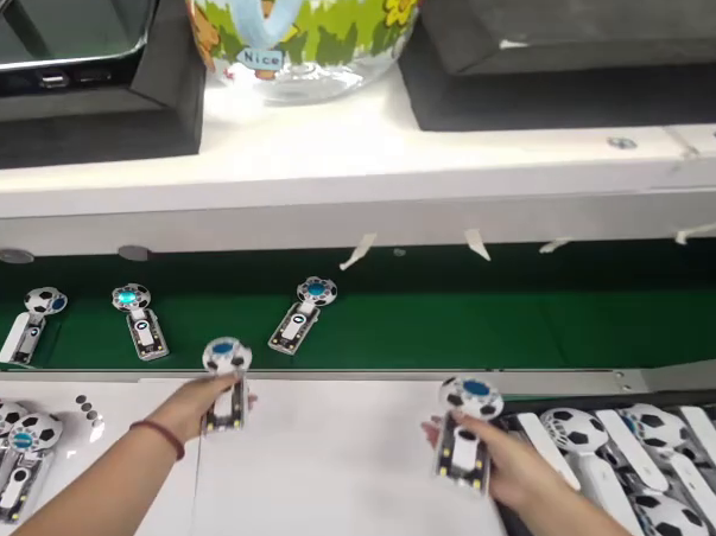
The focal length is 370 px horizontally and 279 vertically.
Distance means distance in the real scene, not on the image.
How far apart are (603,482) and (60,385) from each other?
743 mm

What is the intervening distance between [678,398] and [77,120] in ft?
2.68

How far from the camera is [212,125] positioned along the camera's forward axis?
0.14 m

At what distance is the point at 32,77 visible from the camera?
12.3cm

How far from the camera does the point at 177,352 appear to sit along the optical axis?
2.019 feet

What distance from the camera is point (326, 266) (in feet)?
2.14

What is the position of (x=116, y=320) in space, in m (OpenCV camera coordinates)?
(-0.435, 0.127, 0.587)

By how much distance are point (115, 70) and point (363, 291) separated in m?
0.56

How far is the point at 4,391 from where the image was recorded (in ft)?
1.48

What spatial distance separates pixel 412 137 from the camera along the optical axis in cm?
14.8

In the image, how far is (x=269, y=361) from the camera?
655 mm

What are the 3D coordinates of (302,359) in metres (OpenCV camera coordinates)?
(-0.095, 0.206, 0.621)

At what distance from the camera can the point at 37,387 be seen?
0.47m

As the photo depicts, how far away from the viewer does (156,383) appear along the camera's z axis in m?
0.52

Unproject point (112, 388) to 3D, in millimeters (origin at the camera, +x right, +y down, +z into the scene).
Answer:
(-379, 255, 498)
